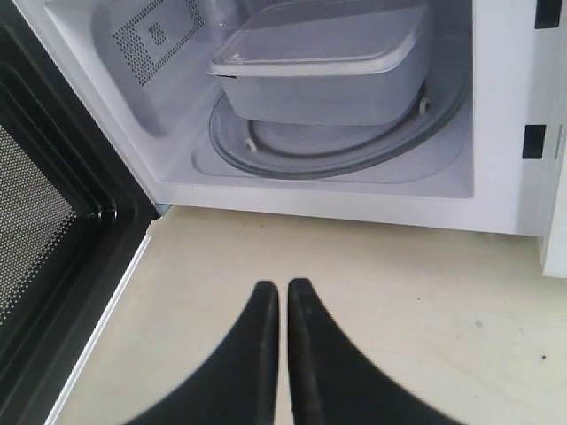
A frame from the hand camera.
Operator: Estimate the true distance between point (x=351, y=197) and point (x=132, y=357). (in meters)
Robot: I get 0.221m.
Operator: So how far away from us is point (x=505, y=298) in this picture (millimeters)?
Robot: Roughly 304mm from the viewpoint.
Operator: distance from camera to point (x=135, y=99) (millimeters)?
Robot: 413mm from the camera.
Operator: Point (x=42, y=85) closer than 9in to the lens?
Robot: no
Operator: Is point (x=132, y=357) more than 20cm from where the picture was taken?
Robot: yes
